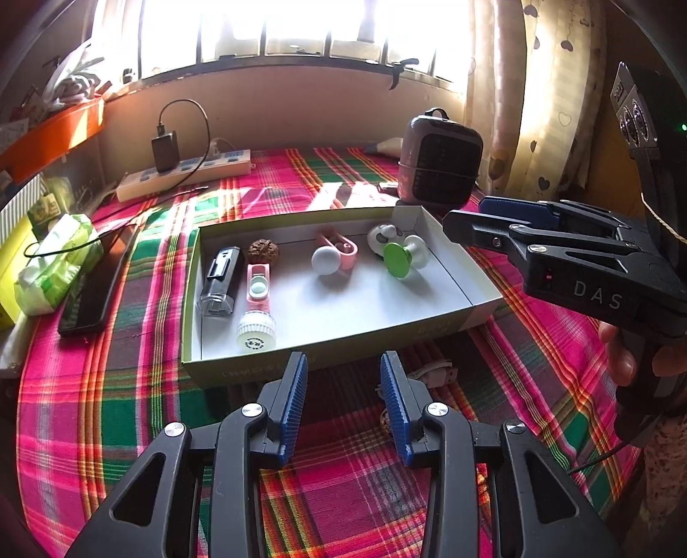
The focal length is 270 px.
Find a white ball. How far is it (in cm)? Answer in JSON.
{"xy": [325, 260], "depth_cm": 22.6}
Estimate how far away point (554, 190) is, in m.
0.655
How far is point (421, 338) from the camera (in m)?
0.189
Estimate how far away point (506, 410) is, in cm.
16.1
